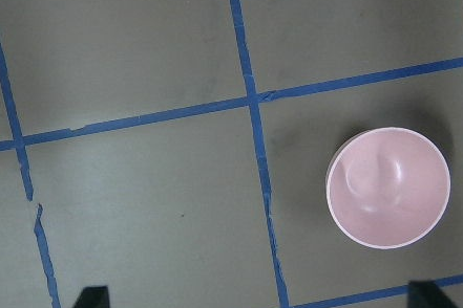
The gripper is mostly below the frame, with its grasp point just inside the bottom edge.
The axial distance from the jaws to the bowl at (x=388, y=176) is 35.7 cm.
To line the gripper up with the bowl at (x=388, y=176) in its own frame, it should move 16.5 cm right and 4.0 cm down.
